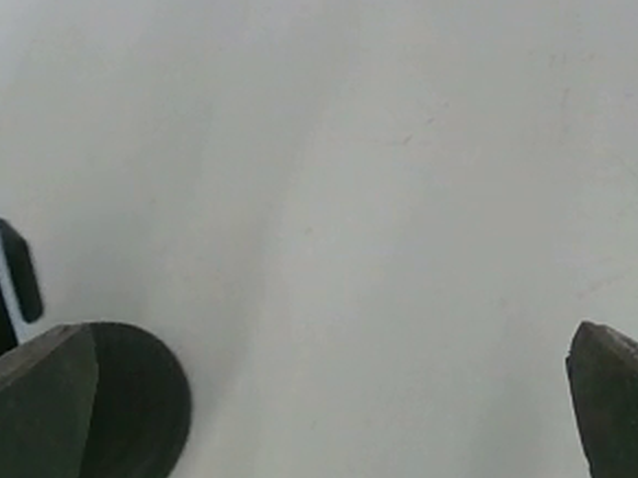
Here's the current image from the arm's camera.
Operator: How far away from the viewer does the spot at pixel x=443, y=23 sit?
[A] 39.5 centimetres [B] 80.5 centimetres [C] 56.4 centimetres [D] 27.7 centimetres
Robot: C
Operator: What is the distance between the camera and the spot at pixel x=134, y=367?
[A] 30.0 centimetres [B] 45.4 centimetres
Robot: B
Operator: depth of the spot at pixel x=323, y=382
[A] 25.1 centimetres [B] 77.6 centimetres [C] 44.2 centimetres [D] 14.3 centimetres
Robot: C
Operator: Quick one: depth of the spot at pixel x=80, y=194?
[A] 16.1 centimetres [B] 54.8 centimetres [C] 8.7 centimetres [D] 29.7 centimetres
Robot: B
